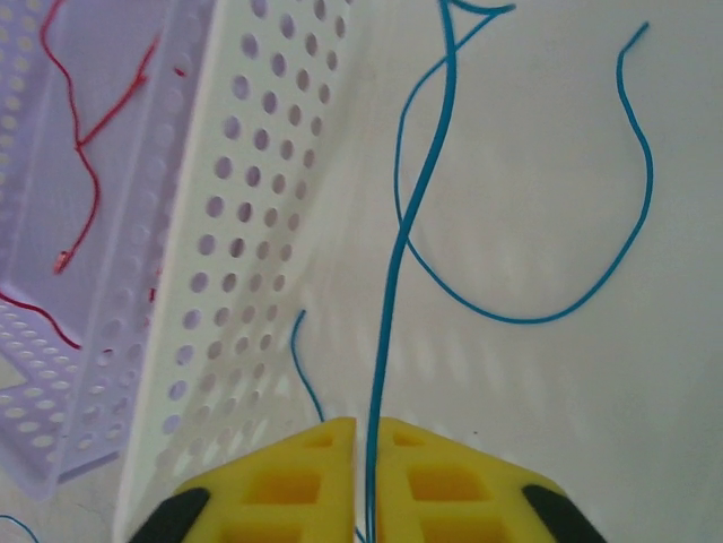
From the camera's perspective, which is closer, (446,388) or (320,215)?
(446,388)

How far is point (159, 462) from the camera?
0.585ft

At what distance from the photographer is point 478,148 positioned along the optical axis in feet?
0.61

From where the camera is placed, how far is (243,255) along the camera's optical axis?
0.614 ft

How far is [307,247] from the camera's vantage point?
8.66 inches

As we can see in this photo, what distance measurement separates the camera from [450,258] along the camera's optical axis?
19.2cm

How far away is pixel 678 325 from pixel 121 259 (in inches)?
8.37

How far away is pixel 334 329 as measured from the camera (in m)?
0.22

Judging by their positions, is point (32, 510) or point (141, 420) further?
point (32, 510)

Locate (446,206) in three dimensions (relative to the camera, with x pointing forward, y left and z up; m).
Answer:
(0.193, -0.039, 0.029)

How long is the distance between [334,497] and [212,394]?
0.484 ft

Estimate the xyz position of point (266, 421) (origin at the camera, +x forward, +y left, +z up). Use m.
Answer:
(0.232, 0.047, -0.078)

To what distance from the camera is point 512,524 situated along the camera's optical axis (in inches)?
2.16

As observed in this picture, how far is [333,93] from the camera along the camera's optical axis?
208 mm

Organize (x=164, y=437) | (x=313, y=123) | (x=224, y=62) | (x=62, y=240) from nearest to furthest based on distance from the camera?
(x=224, y=62), (x=164, y=437), (x=313, y=123), (x=62, y=240)

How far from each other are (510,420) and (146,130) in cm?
18.4

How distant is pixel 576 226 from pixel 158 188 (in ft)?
0.55

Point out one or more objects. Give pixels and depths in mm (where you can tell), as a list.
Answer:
- red cable [105, 118]
- white basket [247, 226]: 185 mm
- blue cable [402, 227]
